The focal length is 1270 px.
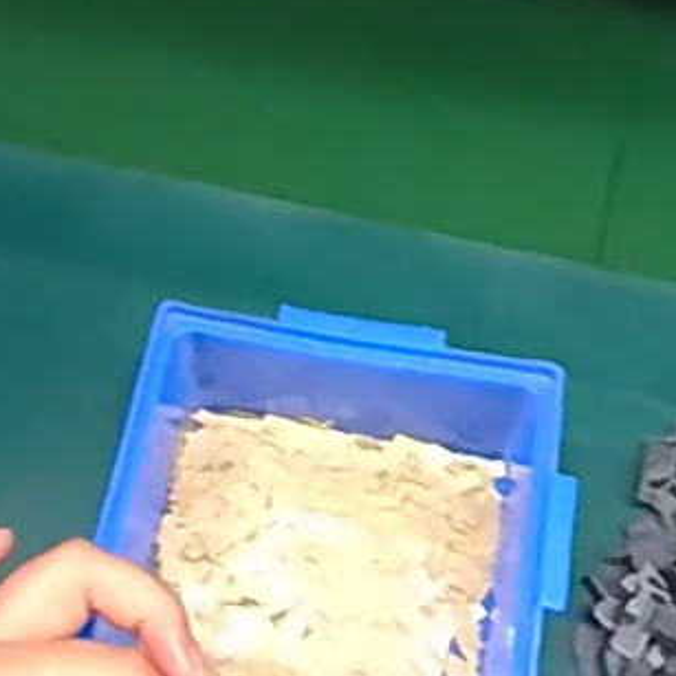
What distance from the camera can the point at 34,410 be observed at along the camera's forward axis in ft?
1.52

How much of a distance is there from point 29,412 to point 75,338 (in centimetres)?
3.2

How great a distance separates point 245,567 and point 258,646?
0.080 ft

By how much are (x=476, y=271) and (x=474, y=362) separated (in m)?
0.10

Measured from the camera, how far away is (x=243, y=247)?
472 millimetres

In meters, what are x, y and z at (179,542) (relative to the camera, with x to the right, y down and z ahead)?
(-0.049, 0.064, 0.391)

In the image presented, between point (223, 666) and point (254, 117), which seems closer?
point (223, 666)

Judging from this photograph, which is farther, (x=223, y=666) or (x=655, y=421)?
(x=655, y=421)

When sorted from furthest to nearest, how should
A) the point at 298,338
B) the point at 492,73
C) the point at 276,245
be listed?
the point at 492,73 > the point at 276,245 > the point at 298,338

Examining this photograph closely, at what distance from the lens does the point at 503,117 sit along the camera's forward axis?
1.675 feet

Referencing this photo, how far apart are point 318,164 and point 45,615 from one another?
268mm

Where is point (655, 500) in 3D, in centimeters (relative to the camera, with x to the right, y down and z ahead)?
(10.2, 5.3, 40.7)

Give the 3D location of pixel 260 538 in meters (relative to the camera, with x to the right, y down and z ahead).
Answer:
(-0.024, 0.063, 0.394)

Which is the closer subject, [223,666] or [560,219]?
[223,666]

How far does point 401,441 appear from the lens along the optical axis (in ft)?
1.36

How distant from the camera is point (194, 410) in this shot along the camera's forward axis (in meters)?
0.41

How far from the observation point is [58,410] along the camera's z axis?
0.46 m

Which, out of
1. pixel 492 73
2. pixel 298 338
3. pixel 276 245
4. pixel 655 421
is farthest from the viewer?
pixel 492 73

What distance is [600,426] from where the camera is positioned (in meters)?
0.42

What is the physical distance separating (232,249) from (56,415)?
89mm

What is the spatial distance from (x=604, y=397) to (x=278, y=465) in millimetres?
114

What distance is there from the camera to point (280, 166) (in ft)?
1.72

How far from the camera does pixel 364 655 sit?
1.258 feet
